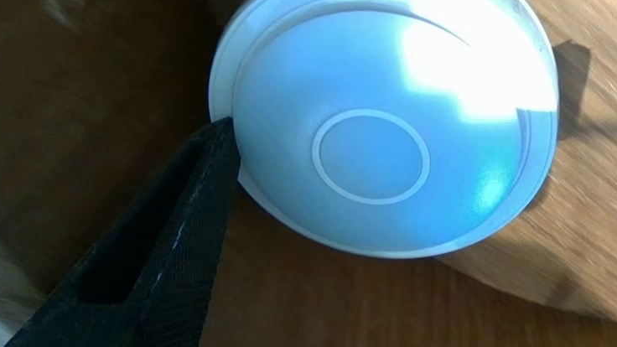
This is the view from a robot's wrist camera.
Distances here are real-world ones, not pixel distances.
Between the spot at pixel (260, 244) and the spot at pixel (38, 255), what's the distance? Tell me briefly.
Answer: About 6.3 cm.
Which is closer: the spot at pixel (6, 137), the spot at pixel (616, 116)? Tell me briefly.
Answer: Looks like the spot at pixel (6, 137).
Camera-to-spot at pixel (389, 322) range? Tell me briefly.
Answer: Maybe 17.0 cm.
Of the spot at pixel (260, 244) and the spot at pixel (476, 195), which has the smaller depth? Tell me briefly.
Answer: The spot at pixel (476, 195) is nearer.
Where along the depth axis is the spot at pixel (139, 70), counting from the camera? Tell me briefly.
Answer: Approximately 12.8 cm.
